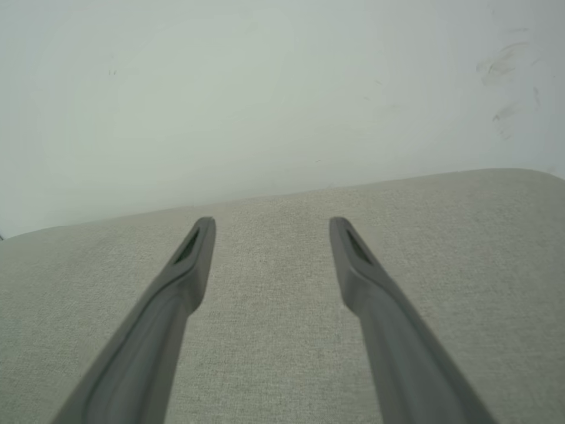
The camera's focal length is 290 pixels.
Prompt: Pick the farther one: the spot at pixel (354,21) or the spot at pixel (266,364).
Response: the spot at pixel (354,21)

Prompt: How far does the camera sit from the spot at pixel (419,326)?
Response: 0.068 m

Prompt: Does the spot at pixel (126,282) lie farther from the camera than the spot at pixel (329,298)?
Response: yes

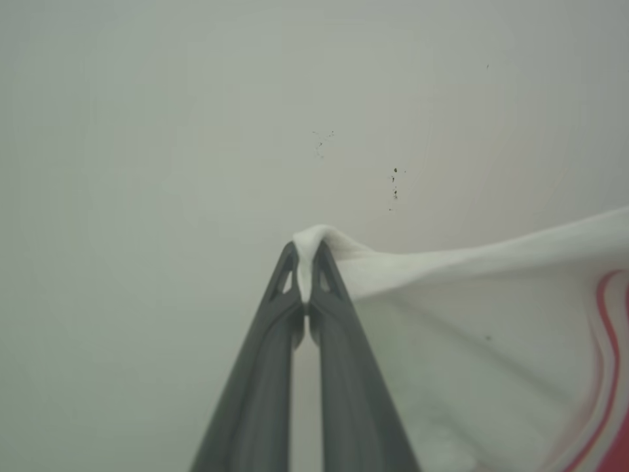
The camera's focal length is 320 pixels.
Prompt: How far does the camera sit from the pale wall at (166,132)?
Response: 0.416 m

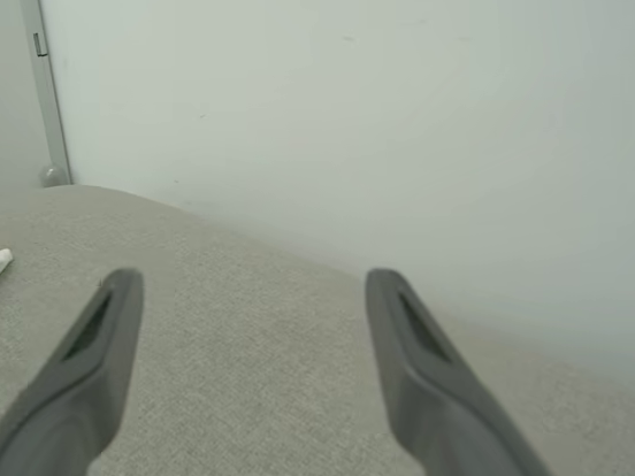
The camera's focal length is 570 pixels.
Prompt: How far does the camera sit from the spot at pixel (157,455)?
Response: 0.277 m

